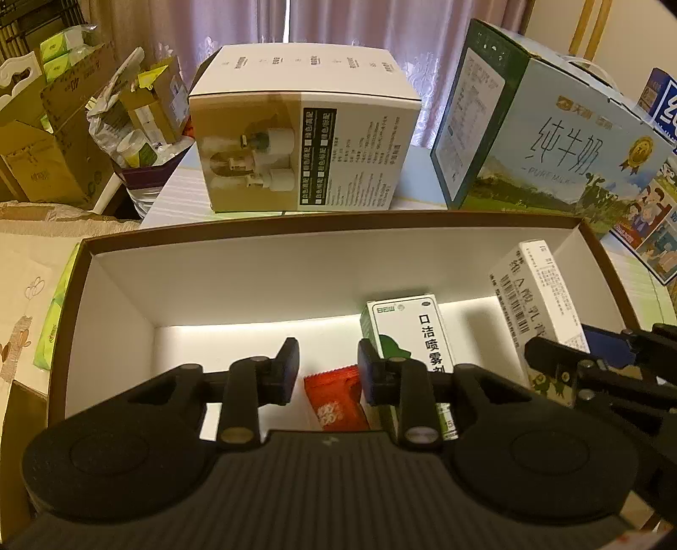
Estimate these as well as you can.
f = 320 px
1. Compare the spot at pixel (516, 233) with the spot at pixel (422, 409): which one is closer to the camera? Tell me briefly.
The spot at pixel (422, 409), I think.
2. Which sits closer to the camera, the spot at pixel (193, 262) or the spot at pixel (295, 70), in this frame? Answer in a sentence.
The spot at pixel (193, 262) is nearer the lens.
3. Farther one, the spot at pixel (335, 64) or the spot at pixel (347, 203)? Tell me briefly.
Probably the spot at pixel (347, 203).
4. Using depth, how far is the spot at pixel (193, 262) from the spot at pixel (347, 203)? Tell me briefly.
17.9 centimeters or so.
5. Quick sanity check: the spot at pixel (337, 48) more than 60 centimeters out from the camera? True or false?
false
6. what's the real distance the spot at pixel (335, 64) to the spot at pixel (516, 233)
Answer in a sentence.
It's about 20.3 centimeters.
